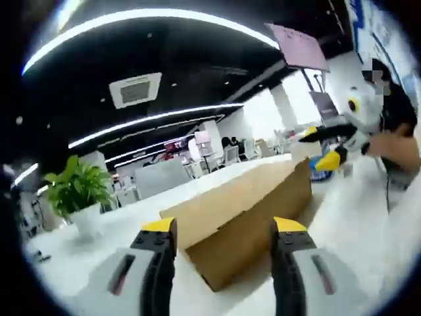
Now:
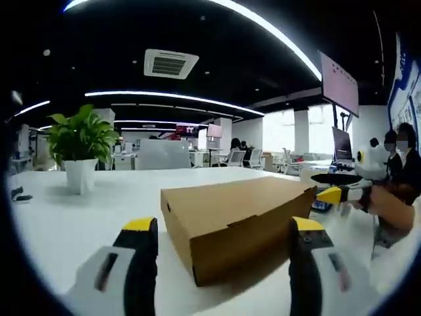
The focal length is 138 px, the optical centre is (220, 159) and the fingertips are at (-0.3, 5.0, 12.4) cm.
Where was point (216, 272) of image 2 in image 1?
[225, 275]
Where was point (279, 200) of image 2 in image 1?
[267, 188]
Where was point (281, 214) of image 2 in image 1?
[275, 200]
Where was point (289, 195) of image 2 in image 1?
[277, 179]
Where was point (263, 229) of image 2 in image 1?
[257, 223]
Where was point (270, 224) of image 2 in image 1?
[263, 216]
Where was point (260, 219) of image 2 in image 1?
[251, 213]
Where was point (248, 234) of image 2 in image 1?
[242, 231]
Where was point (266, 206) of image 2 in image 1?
[256, 198]
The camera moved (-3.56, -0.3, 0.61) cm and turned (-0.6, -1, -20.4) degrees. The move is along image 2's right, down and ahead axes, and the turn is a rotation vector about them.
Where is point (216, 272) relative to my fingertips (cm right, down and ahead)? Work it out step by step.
Same point in image 1: (225, 275)
Lens distortion: too large to triangulate
Estimated depth ≈ 13.0 cm
Right of the camera ≈ -0.5 cm
Down from the camera ≈ 14.0 cm
Offset = (right, down, depth) − fingertips = (-0.5, 14.0, 13.0) − (-0.3, 5.0, 12.4) = (-0.2, 9.0, 0.6) cm
Between the fingers? no
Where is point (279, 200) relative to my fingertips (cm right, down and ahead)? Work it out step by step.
Same point in image 1: (267, 188)
Lens distortion: too large to triangulate
Estimated depth ≈ 19.2 cm
Right of the camera ≈ 9.0 cm
Down from the camera ≈ 6.2 cm
Offset = (right, down, depth) − fingertips = (9.0, 6.2, 19.2) − (-0.3, 5.0, 12.4) = (9.3, 1.2, 6.8) cm
Between the fingers? no
